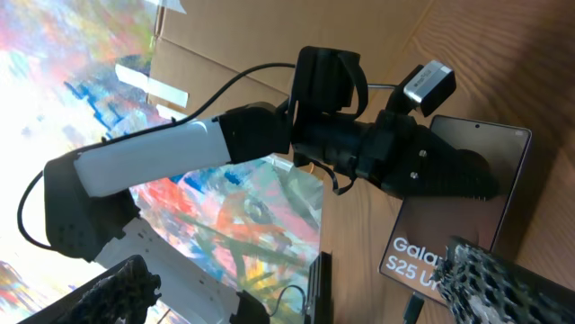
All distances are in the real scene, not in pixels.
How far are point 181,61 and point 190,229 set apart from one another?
0.67 metres

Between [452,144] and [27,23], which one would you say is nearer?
[452,144]

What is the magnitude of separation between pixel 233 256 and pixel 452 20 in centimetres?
109.2

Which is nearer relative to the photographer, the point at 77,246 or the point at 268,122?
the point at 268,122

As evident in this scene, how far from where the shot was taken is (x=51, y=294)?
1688 mm

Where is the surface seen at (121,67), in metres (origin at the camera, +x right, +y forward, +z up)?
(-0.479, 0.851, 0.274)

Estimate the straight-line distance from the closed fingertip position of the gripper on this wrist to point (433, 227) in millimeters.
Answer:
215

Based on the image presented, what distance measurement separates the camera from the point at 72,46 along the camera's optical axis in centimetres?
84.3

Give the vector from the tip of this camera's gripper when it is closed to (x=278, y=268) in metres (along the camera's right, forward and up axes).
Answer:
(-0.028, 1.116, -0.414)

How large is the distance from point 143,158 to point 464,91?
41.3 centimetres

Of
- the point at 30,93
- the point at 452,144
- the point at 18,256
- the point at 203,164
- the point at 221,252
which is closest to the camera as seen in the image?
the point at 452,144

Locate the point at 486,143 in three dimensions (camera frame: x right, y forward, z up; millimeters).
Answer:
(176, 252, 15)

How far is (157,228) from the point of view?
1213 mm

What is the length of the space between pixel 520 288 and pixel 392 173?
19.9 centimetres

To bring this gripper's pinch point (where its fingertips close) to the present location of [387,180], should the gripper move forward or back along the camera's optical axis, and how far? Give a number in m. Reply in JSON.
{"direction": "forward", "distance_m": 0.166}

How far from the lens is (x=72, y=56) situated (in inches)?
33.87

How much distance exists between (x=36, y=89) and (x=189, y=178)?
1.845 feet

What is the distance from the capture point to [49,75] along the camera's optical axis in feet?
2.97

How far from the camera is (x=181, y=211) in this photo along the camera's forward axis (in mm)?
1132

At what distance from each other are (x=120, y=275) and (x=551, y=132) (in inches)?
12.47

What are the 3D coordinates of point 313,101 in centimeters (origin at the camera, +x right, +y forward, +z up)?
(3.0, 30.7, 6.2)

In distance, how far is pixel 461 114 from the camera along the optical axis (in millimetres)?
367

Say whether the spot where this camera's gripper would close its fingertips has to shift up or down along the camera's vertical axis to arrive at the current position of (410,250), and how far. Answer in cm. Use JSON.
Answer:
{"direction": "down", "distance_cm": 4.8}

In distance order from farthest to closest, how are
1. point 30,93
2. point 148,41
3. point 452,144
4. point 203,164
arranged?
point 30,93, point 148,41, point 203,164, point 452,144

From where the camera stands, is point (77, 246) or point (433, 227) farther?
point (77, 246)

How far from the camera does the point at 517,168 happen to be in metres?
0.23

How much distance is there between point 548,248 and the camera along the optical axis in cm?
20.6
